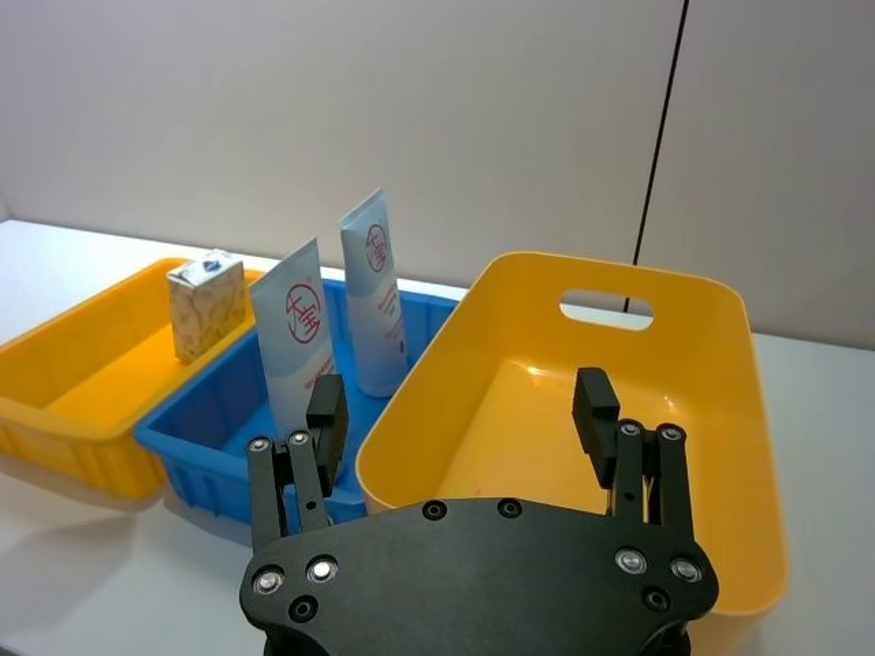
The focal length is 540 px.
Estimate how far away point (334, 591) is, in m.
0.106
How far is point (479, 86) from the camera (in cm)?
50.9
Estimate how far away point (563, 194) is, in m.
0.543
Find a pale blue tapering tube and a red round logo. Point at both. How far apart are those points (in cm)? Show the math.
Pale blue tapering tube: at (372, 287), depth: about 40.9 cm
Red round logo: at (304, 312), depth: about 33.0 cm
Offset across the image: about 3.8 cm
Depth offset = 40.9 - 33.0 = 7.9 cm
Total distance = sqrt(offset across the image^2 + depth offset^2) = sqrt(3.8^2 + 7.9^2) = 8.8 cm
